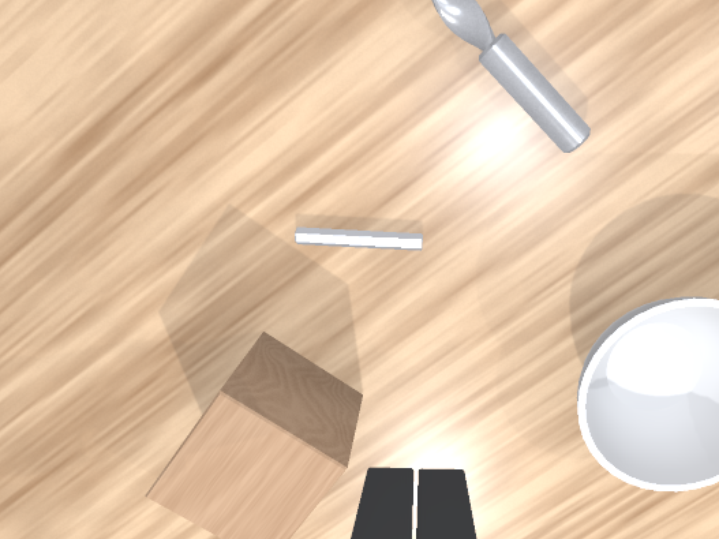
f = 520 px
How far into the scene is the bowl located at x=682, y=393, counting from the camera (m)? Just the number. 0.211
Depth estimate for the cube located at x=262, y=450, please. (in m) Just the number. 0.186
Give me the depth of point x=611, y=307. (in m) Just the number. 0.208
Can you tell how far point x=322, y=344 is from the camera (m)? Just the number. 0.228
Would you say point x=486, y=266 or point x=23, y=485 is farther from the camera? point x=23, y=485
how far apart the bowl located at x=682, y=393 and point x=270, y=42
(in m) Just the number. 0.221
